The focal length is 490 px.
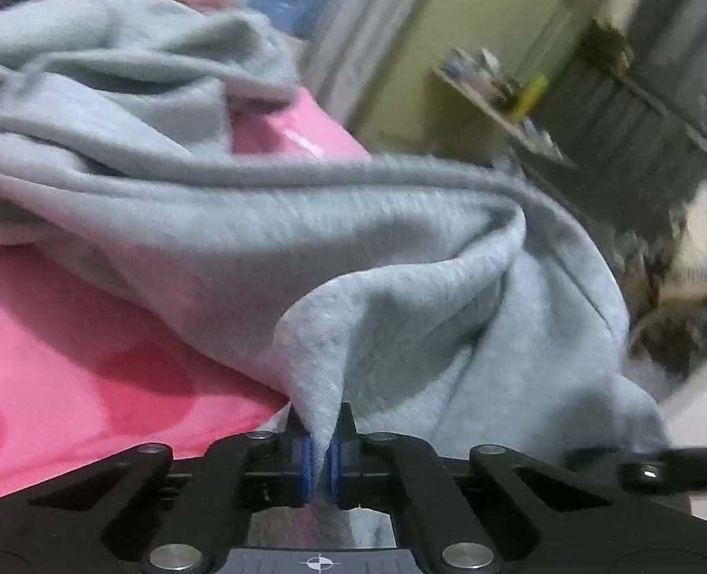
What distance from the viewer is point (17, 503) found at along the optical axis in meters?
0.063

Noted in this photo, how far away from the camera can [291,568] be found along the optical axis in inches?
2.35

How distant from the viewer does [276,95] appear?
13.98 inches

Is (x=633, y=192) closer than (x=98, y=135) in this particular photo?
No

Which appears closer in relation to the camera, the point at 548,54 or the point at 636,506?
the point at 636,506

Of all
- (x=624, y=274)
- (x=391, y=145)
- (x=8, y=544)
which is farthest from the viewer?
(x=391, y=145)

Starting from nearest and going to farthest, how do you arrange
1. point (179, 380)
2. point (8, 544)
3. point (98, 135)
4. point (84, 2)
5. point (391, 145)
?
point (8, 544) → point (98, 135) → point (179, 380) → point (84, 2) → point (391, 145)

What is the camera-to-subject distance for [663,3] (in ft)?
6.739

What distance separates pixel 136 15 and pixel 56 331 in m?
0.246

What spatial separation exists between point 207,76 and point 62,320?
18.2cm

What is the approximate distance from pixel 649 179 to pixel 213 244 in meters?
2.836

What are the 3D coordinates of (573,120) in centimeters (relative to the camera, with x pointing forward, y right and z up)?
(255.3, 126.5, 95.2)

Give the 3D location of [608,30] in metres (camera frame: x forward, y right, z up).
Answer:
(2.003, 1.278, 1.270)

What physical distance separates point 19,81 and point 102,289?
0.438 ft

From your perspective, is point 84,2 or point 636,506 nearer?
point 636,506

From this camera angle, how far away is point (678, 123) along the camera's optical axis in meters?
2.199

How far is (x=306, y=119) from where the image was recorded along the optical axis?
0.501 m

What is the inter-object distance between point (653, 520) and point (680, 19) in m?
3.111

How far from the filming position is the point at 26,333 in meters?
0.174

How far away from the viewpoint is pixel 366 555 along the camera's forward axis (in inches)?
2.44

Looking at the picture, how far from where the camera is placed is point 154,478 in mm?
81

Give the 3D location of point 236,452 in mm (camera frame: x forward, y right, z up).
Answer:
(93, -23, -33)

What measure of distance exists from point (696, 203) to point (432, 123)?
120.1 cm
